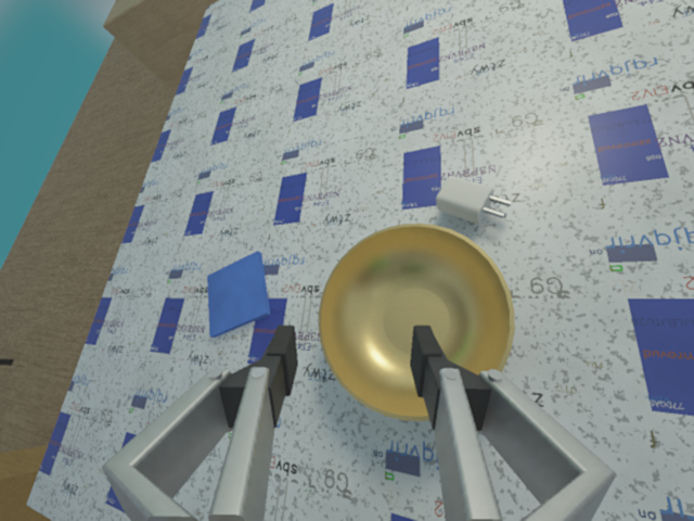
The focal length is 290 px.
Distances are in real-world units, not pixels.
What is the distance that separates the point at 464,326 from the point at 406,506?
152 mm

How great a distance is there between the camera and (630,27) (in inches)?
11.50

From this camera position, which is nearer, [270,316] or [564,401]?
[564,401]

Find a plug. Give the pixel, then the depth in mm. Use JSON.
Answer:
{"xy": [467, 200], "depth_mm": 272}

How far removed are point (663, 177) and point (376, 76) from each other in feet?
1.11

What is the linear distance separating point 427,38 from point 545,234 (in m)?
0.32

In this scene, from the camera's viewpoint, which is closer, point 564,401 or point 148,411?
point 564,401

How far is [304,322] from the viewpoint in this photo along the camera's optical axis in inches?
12.98

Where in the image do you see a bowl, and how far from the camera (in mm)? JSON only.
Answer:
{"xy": [405, 296], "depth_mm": 289}

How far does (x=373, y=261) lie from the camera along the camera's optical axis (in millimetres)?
294

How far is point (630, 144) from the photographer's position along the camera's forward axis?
0.26 m

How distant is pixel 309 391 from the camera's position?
30.1cm

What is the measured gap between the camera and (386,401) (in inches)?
9.34

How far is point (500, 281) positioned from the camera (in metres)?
0.22

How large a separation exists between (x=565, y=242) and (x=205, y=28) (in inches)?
34.69

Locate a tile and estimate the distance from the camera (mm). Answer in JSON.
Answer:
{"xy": [238, 294], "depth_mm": 372}

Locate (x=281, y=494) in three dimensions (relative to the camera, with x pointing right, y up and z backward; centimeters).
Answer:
(-6.2, -22.1, -27.8)

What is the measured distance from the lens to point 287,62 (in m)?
0.52

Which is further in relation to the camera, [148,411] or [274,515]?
[148,411]

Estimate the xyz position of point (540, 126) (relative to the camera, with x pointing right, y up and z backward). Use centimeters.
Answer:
(19.5, 13.5, -29.5)
